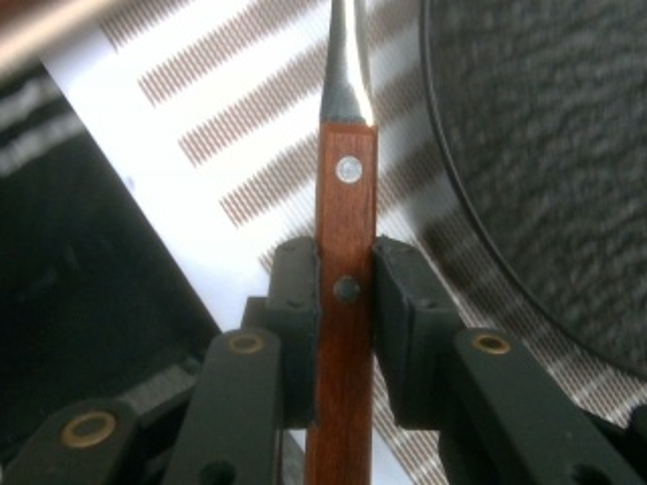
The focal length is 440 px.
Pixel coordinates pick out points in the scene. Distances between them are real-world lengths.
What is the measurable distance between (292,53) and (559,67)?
80 mm

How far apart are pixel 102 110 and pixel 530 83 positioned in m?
0.13

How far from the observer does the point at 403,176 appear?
0.457ft

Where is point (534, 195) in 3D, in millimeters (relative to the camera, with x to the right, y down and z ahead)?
(61, -14, 130)

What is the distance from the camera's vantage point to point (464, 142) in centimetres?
12.2

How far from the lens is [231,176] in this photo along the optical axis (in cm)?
13.2

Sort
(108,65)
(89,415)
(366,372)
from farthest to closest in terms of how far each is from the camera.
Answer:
(108,65)
(366,372)
(89,415)

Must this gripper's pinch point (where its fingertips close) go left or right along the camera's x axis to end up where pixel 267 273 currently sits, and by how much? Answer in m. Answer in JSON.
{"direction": "left", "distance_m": 0.021}

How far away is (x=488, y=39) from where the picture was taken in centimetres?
12.6

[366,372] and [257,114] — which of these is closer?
[366,372]

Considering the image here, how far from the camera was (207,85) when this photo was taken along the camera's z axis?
0.426 feet

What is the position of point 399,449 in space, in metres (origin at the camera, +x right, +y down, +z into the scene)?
(0.023, 0.065, 0.138)

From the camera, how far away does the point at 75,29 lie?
4.80 inches

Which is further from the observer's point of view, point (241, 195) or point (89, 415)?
point (241, 195)

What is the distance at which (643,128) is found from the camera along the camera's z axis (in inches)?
5.55

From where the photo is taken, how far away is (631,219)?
13.9cm

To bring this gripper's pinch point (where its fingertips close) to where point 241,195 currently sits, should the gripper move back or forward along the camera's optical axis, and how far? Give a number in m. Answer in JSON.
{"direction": "forward", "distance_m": 0.019}

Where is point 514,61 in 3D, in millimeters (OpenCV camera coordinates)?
(55, -53, 130)

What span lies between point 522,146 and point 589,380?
82 millimetres

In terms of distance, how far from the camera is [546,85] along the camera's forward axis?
5.25 inches

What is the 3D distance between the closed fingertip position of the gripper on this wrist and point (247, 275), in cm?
3.4

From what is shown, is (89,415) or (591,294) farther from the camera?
(591,294)

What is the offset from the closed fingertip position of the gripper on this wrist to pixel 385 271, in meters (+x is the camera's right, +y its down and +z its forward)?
(0.008, -0.001, -0.027)

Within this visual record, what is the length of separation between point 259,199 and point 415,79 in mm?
62

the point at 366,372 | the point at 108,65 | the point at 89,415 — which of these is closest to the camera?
the point at 89,415
